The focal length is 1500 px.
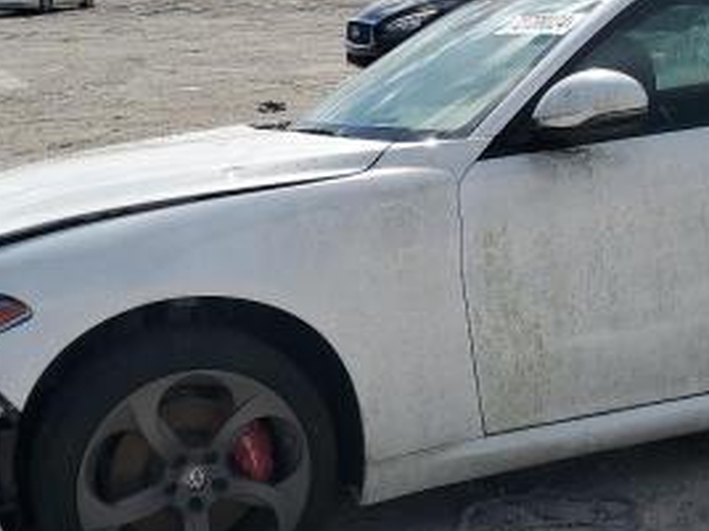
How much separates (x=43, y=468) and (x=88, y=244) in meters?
0.57

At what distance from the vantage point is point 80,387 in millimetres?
3783

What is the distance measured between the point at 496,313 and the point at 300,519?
30.3 inches

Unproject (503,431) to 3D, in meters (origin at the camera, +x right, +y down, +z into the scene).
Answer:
(0.42, 0.47, 4.20)

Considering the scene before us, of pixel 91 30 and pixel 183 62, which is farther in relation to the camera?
pixel 91 30

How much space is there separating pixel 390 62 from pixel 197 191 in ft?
4.54

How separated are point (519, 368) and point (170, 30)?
29.2 m

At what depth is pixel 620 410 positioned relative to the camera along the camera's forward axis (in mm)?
4306

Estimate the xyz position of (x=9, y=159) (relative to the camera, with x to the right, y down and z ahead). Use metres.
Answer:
(-2.86, -0.88, 12.88)

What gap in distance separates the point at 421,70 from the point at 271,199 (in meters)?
1.14

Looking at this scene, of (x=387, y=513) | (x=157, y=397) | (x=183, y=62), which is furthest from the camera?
(x=183, y=62)

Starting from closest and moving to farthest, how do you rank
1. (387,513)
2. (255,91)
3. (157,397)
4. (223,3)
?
1. (157,397)
2. (387,513)
3. (255,91)
4. (223,3)

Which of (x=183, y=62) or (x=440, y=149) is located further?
(x=183, y=62)

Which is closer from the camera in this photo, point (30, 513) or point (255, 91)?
point (30, 513)

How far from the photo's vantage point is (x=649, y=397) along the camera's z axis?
4.33 meters

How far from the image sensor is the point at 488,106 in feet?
14.2

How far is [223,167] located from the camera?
4283 mm

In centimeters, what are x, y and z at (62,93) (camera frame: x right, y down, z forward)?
(-356, -211, 1889)

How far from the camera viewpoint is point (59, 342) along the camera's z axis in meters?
3.77

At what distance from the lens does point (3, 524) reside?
12.7ft

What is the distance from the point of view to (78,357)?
3.86 metres

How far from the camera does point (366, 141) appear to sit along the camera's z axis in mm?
4419

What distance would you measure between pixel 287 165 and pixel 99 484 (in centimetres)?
101
